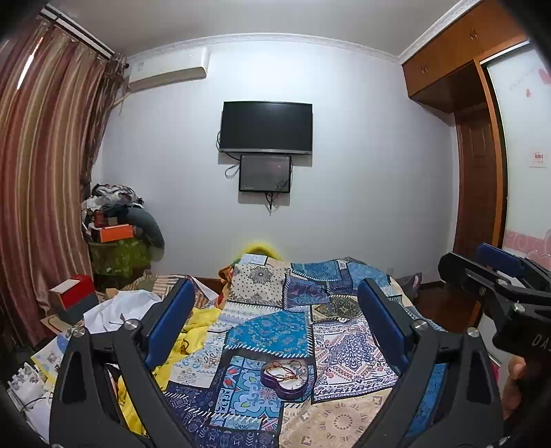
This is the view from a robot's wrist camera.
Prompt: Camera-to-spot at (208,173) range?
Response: Somewhere near 1.7 m.

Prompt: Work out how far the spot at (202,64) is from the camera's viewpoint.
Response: I'd say 1.4 m.

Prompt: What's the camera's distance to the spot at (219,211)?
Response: The camera is 1.7 m from the spot at (219,211).

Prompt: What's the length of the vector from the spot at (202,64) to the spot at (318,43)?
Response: My estimate is 1.1 m.

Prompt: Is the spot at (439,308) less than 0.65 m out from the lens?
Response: no

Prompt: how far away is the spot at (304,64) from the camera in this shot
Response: Maybe 1.6 m.

